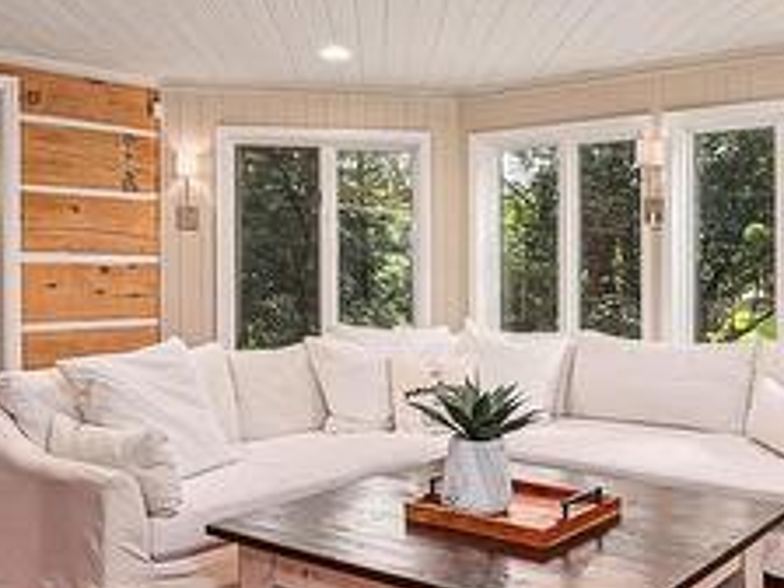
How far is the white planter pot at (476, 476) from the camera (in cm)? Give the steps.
Edges: (476, 440), (476, 514)
Actual size ≈ 21.8 cm
Apparent size = 514 − 440 = 74 px
Focal length ≈ 930 px
Depth = focal length × actual size / apparent size = 930 × 21.8 / 74 = 274.0 cm
